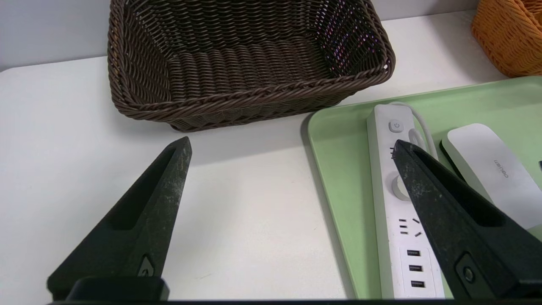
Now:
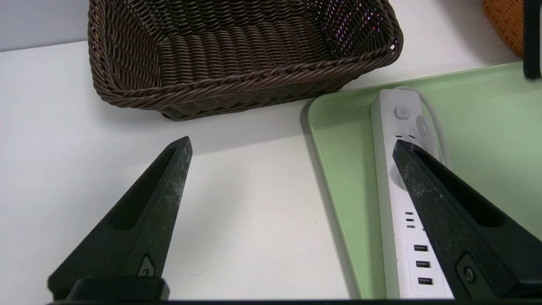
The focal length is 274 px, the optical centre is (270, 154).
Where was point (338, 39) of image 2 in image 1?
[336, 57]
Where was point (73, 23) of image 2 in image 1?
[89, 41]
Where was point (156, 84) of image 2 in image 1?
[165, 97]
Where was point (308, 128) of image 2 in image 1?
[308, 139]
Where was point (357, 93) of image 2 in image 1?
[353, 108]
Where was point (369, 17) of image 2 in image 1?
[364, 38]
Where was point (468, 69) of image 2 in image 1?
[457, 86]
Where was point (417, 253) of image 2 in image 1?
[410, 258]
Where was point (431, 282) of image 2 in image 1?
[423, 285]
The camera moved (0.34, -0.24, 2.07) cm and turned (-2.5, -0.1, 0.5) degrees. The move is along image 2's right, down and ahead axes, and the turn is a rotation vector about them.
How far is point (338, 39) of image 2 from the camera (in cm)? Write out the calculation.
In image 1: (336, 57)
Lens distortion: small
With the camera's turn undone = (336, 57) rotated by (2.5, 0.1, -0.5) degrees = (337, 43)
Shift in y = 43 - 39 = 4 px, too small to triangulate
Estimated depth ≈ 35.6 cm
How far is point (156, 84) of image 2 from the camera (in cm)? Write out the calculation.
In image 1: (165, 97)
Lens distortion: small
With the camera's turn undone = (165, 97) rotated by (2.5, 0.1, -0.5) degrees = (164, 85)
Shift in x = 164 - 156 = 8 px, too small to triangulate
Estimated depth ≈ 33.8 cm
